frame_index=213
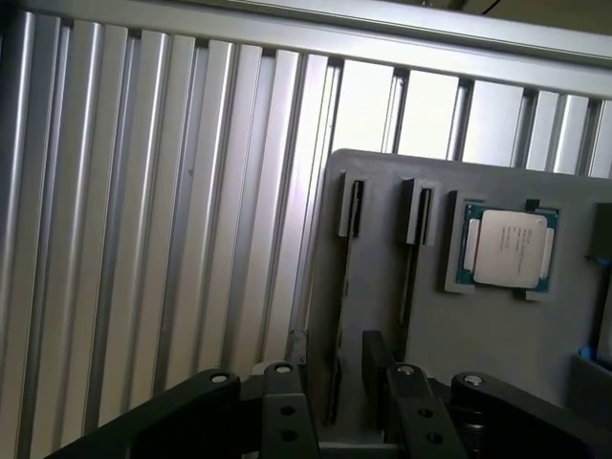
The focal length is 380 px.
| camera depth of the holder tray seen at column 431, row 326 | 22.4 cm |
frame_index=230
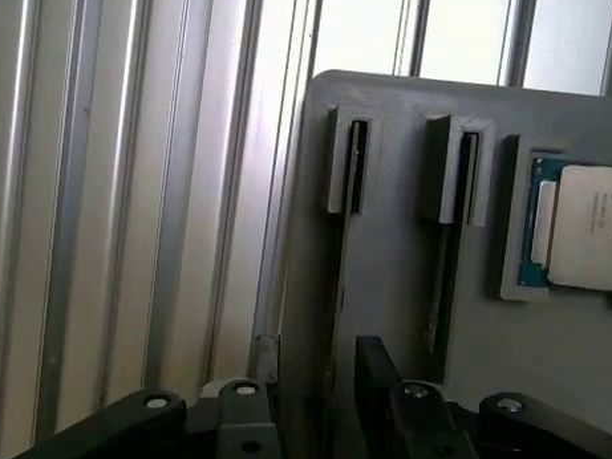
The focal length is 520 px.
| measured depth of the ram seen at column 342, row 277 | 18.9 cm |
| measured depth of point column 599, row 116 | 19.4 cm |
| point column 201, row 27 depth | 19.1 cm |
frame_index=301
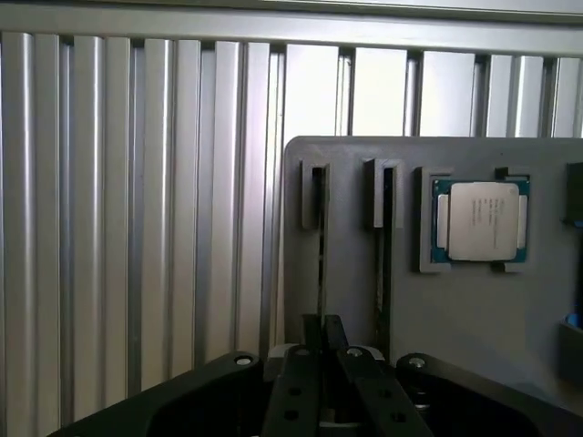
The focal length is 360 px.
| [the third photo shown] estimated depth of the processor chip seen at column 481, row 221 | 18.8 cm |
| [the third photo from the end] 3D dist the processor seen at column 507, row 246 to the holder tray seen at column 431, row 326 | 6.3 cm |
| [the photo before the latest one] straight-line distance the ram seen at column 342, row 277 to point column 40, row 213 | 11.6 cm |
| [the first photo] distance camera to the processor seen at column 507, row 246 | 20.9 cm |
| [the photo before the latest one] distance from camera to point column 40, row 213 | 19.1 cm |
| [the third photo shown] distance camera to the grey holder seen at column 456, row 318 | 20.4 cm |
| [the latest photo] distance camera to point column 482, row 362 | 20.6 cm |
